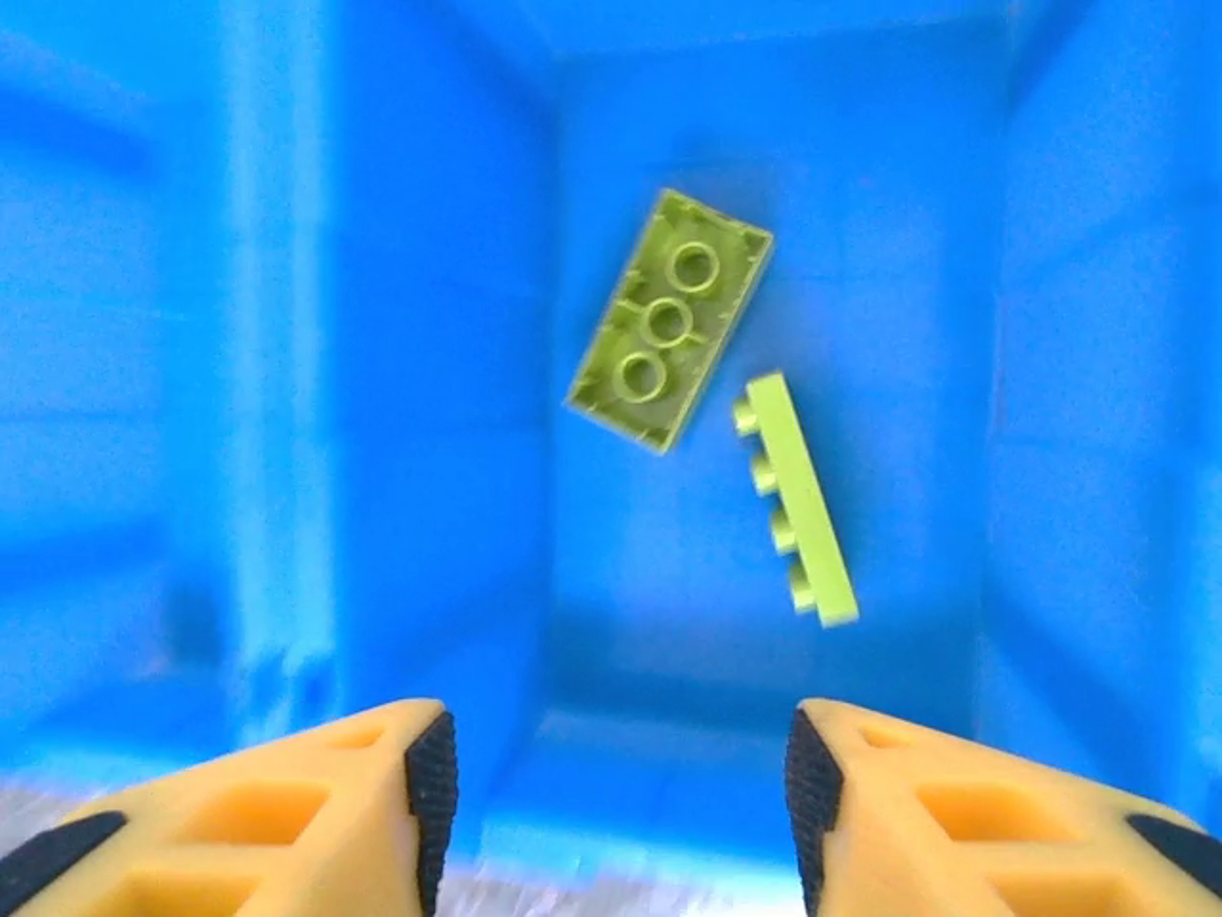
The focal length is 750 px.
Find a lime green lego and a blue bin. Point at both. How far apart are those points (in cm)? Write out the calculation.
Lime green lego: at (697, 262), depth ~ 20.0 cm
Blue bin: at (316, 237), depth ~ 12.7 cm
Difference in the image plane ~ 7.4 cm
Depth difference = 20.0 - 12.7 = 7.3 cm
Total distance = sqrt(difference in the image plane**2 + depth difference**2) = sqrt(7.4**2 + 7.3**2) = 10.4 cm
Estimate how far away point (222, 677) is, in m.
0.267
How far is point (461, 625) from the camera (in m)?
0.180
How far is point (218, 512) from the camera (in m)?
0.267
